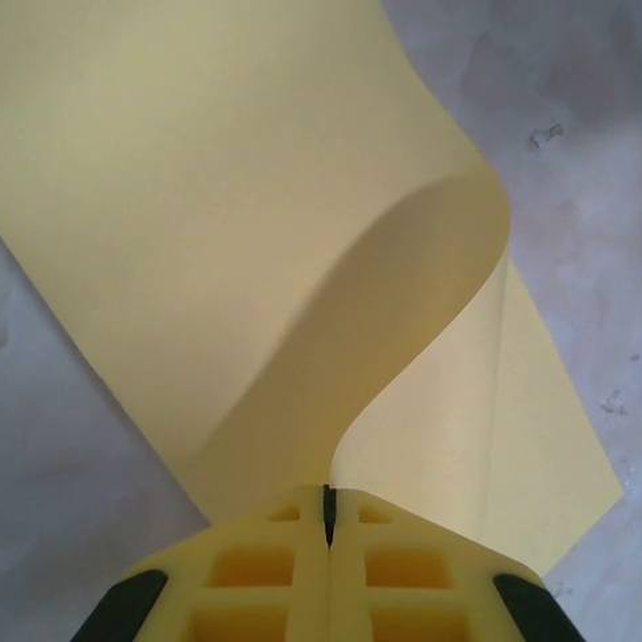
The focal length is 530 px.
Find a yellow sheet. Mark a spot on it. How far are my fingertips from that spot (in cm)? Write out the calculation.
Where the fingertips would meet: pixel (331, 517), depth ~ 9.4 cm
Yellow sheet: pixel (257, 224), depth ~ 11.5 cm
Forward = object depth - fingertip depth = 11.5 - 9.4 = 2.1 cm
Right of the fingertips ~ -1.6 cm
Down from the fingertips ~ -5.6 cm
Straight-line distance = sqrt(forward**2 + right**2 + down**2) = sqrt(2.1**2 + (-1.6)**2 + (-5.6)**2) = 6.2 cm
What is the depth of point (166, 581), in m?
0.062
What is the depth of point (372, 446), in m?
0.109
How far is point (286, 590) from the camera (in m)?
0.060
